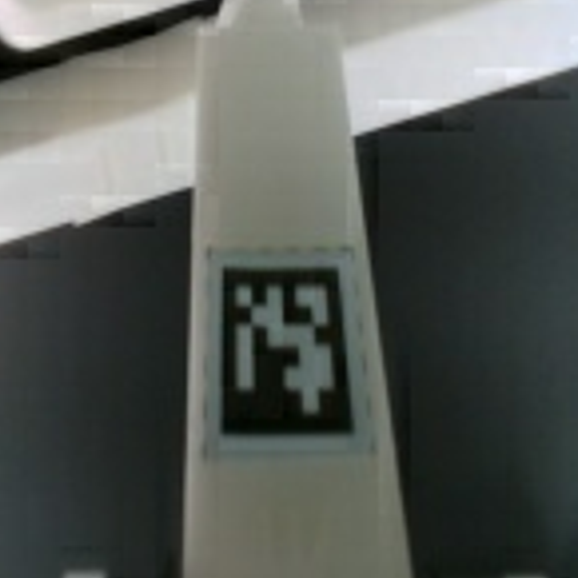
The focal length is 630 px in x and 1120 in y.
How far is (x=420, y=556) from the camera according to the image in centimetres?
37.3

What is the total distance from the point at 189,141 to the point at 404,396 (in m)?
0.149

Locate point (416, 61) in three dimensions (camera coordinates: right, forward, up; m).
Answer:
(0.044, 0.220, 0.044)

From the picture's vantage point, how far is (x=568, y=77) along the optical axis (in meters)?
0.259

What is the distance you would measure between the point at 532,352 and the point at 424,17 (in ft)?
0.467

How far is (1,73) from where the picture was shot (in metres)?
0.231

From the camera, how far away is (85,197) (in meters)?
0.223

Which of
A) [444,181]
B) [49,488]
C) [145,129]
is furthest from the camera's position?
[49,488]

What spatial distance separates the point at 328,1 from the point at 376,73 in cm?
2.3

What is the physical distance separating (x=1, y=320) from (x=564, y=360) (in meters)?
0.268

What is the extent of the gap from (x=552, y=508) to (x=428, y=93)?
0.206m

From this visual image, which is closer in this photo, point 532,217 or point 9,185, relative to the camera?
point 9,185

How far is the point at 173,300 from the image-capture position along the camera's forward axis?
28.1 centimetres

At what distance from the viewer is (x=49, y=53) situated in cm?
22.9

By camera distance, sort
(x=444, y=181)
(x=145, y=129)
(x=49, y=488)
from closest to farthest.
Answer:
(x=145, y=129), (x=444, y=181), (x=49, y=488)

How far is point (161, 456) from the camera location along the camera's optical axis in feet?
1.045

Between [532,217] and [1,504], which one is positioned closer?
[532,217]

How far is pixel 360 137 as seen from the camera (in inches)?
10.18

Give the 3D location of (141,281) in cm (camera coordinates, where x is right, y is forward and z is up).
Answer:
(-6.5, 27.4, 0.2)

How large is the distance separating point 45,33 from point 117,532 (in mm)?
185

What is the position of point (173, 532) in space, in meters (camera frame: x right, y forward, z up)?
(-0.063, 0.340, -0.075)

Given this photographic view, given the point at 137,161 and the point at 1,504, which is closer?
the point at 137,161

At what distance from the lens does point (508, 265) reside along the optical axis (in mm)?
294
